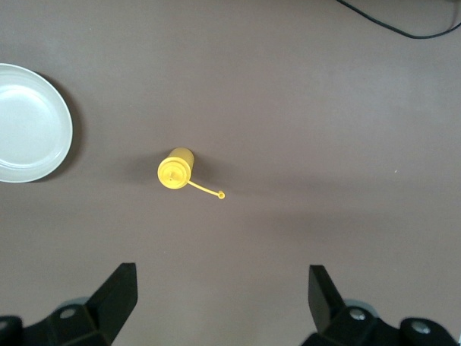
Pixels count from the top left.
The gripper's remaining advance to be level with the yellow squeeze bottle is 258mm.
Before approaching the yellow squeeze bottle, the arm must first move 86mm to the left and 21mm up.
